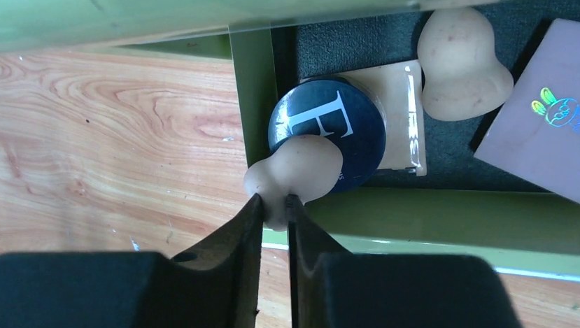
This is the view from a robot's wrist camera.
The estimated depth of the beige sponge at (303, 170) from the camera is 14.2 cm.
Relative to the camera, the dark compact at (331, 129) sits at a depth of 15.6 cm.
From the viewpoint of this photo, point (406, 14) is 16.2 cm away.
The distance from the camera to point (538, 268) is 13.3 cm.
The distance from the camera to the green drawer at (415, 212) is 16.7 cm.
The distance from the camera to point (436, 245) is 14.1 cm.
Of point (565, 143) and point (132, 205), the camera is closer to point (565, 143).
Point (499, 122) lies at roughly 15.5 cm from the camera.
